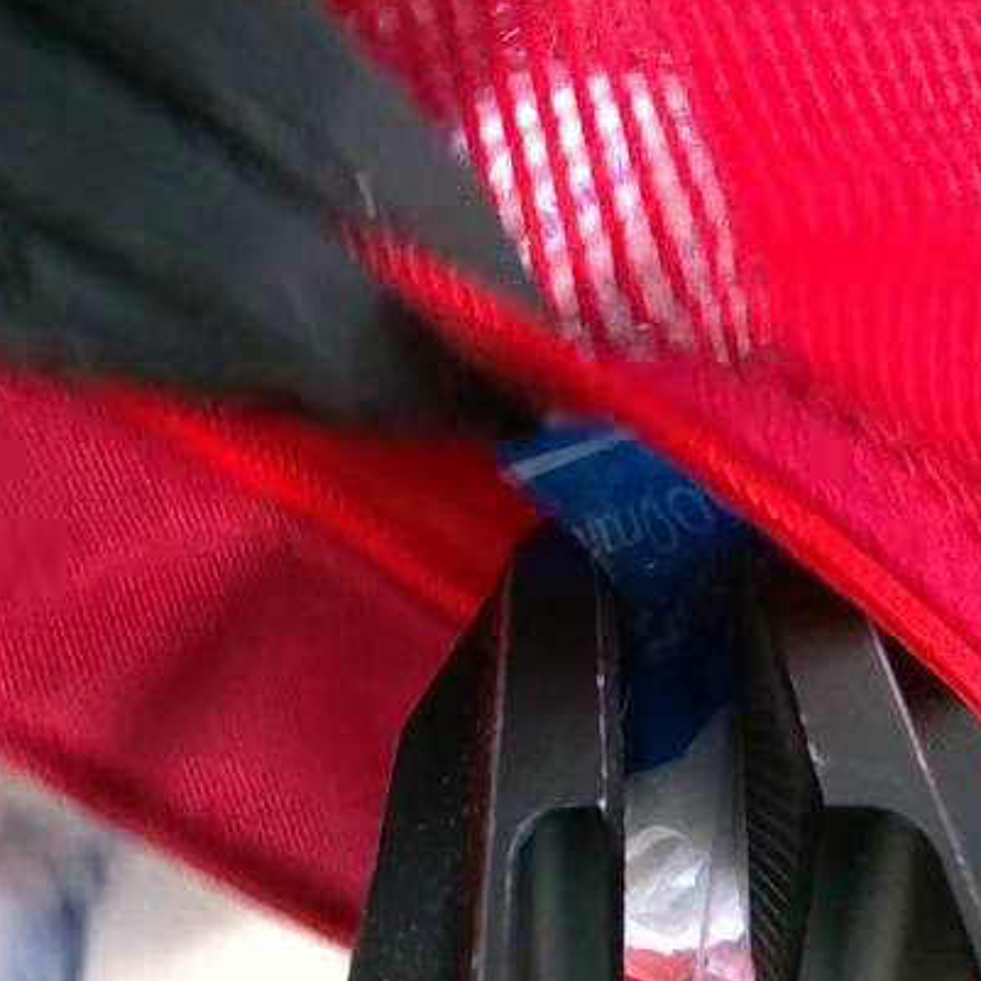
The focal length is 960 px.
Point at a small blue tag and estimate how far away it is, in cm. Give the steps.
Position in the image: (669, 546)
Edges: (598, 429), (714, 712)
Apparent size = √((714 − 598)² + (712 − 429)²) = 306 px
True size ≈ 2.5 cm
Distance from the camera = focal length × true size ÷ apparent size = 960 × 2.5 ÷ 306 = 7.8 cm
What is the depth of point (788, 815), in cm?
6.3
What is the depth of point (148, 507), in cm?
9.1
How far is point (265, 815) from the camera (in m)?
0.096
